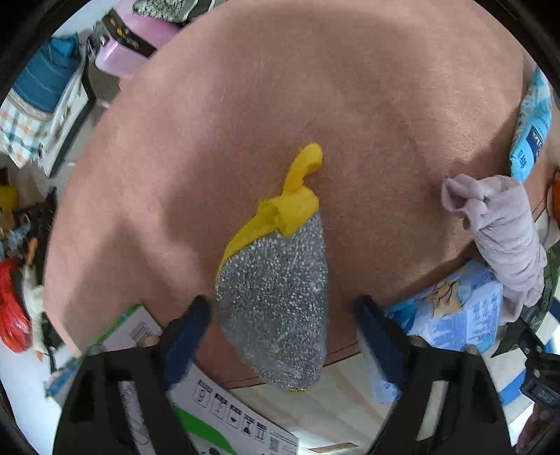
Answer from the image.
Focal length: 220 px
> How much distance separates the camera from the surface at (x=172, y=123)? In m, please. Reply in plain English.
The surface at (x=172, y=123) sits 0.086 meters from the camera.
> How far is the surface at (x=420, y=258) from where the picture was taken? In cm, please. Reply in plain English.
The distance between the lens and the surface at (x=420, y=258) is 9.4 centimeters.
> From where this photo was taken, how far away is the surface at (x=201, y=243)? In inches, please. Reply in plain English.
The camera sees the surface at (x=201, y=243) at a depth of 4.1 inches.
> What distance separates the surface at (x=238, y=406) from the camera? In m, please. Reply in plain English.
The depth of the surface at (x=238, y=406) is 0.153 meters.
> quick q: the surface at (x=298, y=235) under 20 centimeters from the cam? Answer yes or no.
yes
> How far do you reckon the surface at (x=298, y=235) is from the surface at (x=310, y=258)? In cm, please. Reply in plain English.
Measured in 3D, the distance from the surface at (x=298, y=235) to the surface at (x=310, y=258) is 1.0 centimeters.
